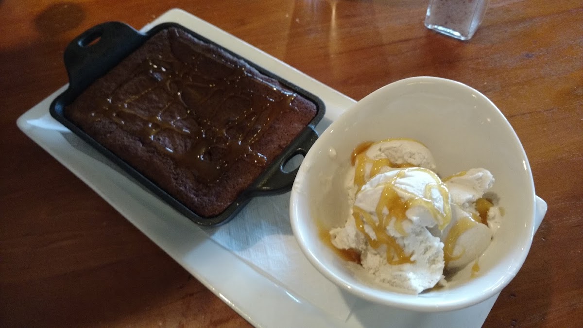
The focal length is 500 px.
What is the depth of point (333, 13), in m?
0.42
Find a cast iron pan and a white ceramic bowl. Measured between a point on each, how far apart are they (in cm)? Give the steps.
Cast iron pan: pixel (122, 45), depth: about 35.9 cm
White ceramic bowl: pixel (452, 150), depth: about 27.2 cm
Offset across the image: about 22.5 cm
Depth offset = 35.9 - 27.2 = 8.7 cm
Distance = sqrt(offset across the image^2 + depth offset^2) = sqrt(22.5^2 + 8.7^2) = 24.1 cm
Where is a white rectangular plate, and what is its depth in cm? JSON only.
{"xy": [244, 240], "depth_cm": 30.1}
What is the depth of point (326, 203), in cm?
26.0
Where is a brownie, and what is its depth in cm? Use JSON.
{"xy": [192, 118], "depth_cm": 33.1}
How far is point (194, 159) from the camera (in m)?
0.31
